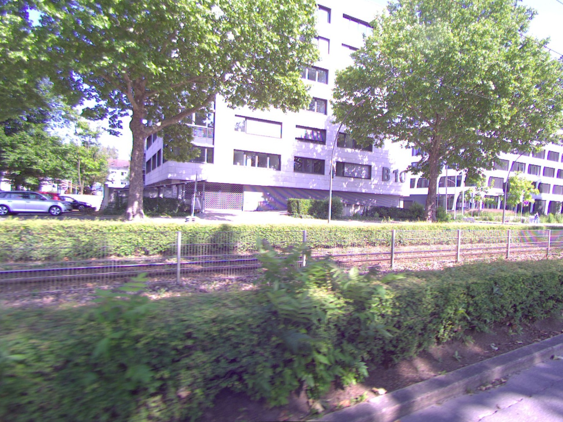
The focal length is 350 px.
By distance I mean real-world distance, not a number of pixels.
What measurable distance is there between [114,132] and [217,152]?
14.3 meters

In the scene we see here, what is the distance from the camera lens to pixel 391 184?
43998 millimetres

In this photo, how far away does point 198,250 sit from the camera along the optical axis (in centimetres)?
946

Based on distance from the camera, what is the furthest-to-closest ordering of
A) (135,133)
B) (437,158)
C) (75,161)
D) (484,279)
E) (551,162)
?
(551,162)
(75,161)
(437,158)
(135,133)
(484,279)

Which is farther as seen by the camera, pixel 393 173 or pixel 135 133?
pixel 393 173

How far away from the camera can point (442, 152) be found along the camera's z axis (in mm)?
30920

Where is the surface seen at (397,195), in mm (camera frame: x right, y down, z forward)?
(15186, -1906, 44503)

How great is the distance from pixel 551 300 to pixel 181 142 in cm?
2096

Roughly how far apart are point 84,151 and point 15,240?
42037 mm

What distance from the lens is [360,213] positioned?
34038 mm

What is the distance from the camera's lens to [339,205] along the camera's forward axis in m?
30.3

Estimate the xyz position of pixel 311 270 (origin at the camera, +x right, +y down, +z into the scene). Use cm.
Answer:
(25, 47, 282)

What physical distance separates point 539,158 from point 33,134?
8963cm

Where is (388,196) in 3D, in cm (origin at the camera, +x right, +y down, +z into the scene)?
(1400, -178, 4459)

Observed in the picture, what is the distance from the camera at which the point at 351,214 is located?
32.3 metres

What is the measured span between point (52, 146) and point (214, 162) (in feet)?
58.8

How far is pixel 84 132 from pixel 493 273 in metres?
49.8

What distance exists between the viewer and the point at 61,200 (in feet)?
71.9

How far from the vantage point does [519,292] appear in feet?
12.9

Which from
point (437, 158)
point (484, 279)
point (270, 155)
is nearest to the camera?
point (484, 279)

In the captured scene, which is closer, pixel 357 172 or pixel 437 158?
pixel 437 158

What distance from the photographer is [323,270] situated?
9.98 feet

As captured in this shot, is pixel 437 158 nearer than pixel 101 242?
No
